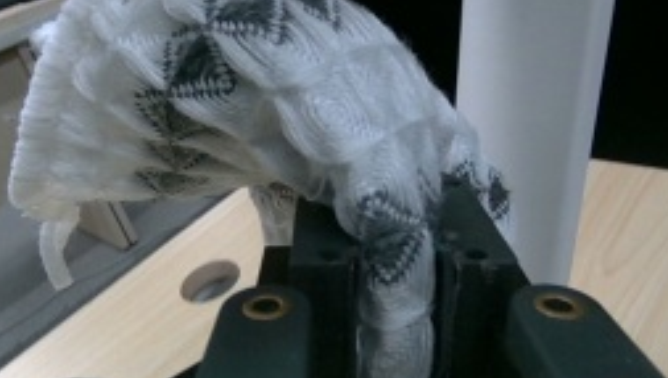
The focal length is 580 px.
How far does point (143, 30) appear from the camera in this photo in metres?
0.079

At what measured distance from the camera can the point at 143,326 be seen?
0.433 m

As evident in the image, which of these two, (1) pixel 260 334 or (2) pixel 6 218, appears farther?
(2) pixel 6 218

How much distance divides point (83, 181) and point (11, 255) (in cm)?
209.1

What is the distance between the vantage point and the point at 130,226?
175.9cm

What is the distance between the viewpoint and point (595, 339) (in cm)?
6.3

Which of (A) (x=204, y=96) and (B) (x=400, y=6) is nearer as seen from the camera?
(A) (x=204, y=96)

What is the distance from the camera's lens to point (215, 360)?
0.197 ft

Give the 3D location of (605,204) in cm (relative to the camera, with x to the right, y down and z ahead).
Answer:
(20.1, 1.2, 42.3)

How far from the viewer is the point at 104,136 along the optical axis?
8.7cm

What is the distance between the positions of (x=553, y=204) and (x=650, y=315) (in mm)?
225

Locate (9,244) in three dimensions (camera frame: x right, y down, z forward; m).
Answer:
(-1.114, 0.189, 1.964)

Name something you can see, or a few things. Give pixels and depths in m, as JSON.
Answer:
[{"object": "patterned cloth", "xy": [238, 96], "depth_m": 0.080}]

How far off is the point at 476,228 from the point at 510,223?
0.024 meters

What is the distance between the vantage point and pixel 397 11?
126.1cm

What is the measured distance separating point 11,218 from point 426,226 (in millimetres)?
2370

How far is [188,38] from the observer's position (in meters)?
0.078

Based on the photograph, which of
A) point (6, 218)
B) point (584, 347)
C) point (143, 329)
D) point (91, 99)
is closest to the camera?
point (584, 347)
